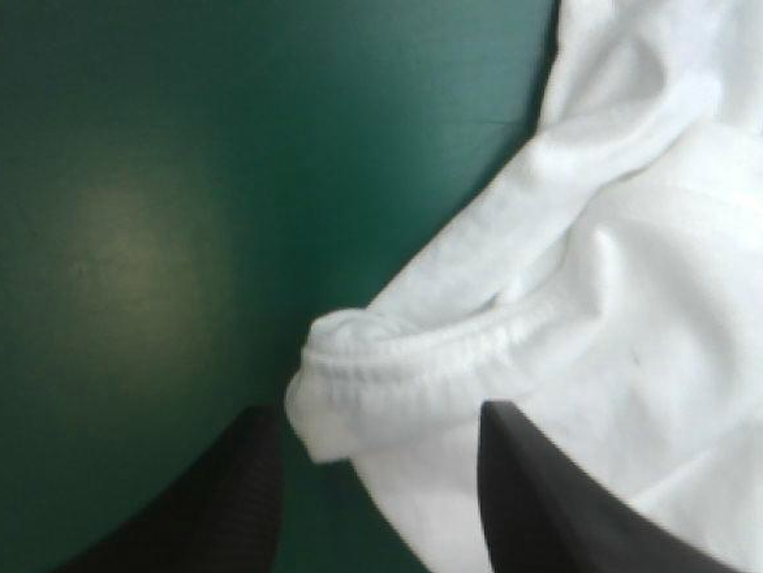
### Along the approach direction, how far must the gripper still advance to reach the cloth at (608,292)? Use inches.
1.8 in forward.

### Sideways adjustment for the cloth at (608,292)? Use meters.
I'd say 0.057 m to the right.

